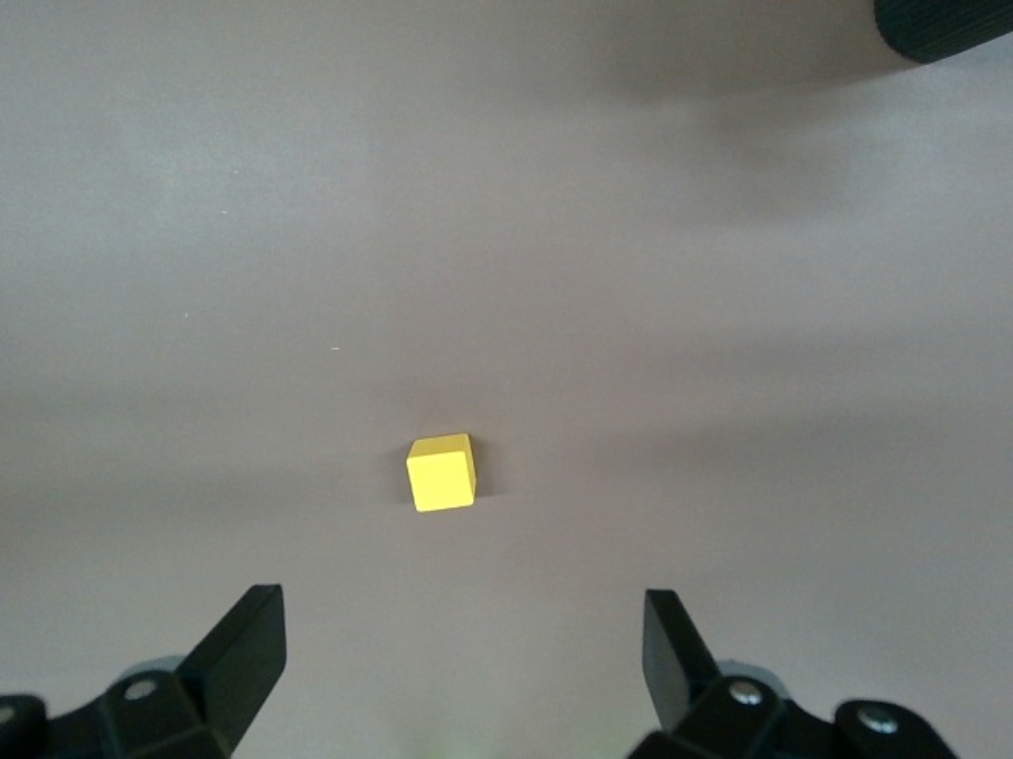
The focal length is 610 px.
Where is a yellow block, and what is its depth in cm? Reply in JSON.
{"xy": [440, 465], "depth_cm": 49.6}
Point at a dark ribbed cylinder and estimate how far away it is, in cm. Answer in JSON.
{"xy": [926, 30], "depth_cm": 42.4}
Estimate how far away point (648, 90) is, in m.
0.482
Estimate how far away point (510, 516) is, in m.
0.574
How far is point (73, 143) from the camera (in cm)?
49.5
